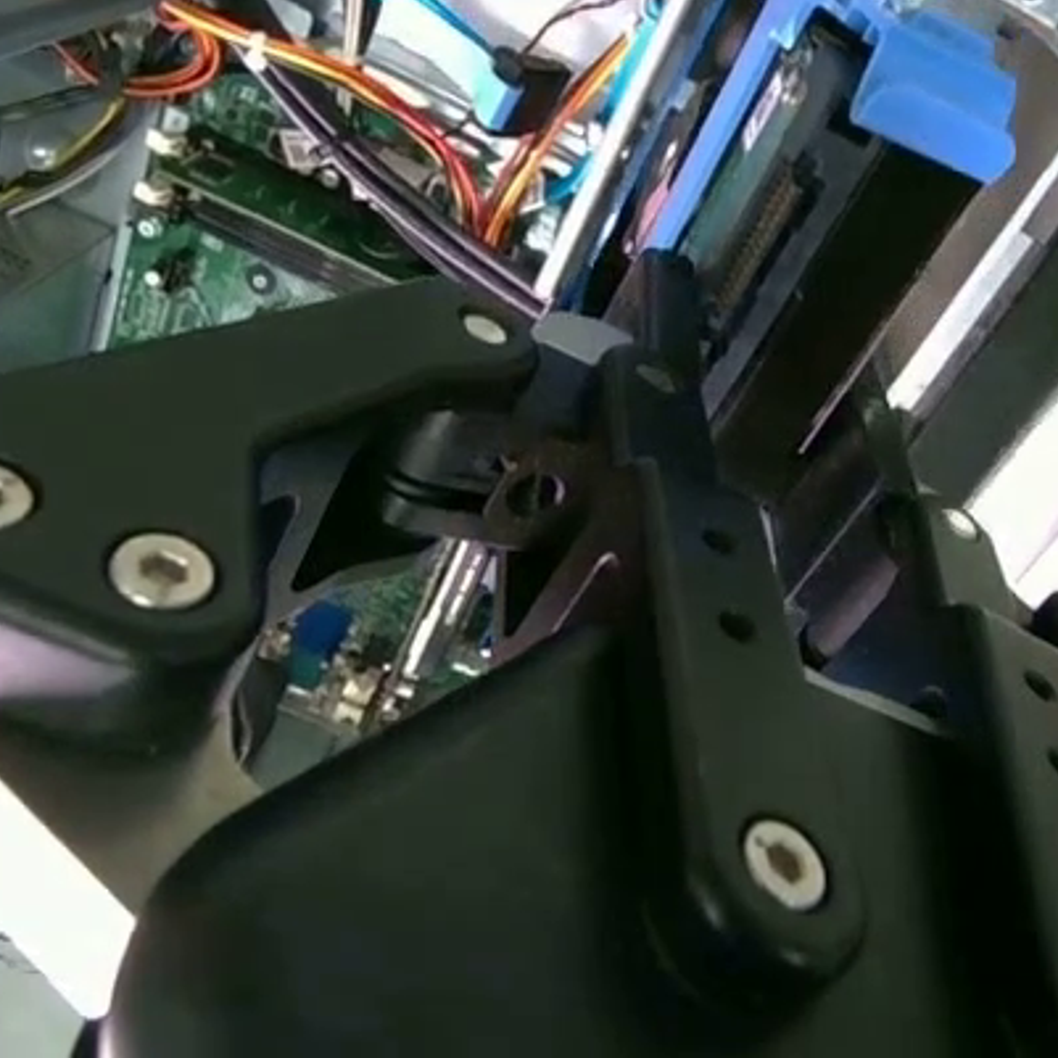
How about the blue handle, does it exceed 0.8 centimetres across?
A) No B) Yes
B
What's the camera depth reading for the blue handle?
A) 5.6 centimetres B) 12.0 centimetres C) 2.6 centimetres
B
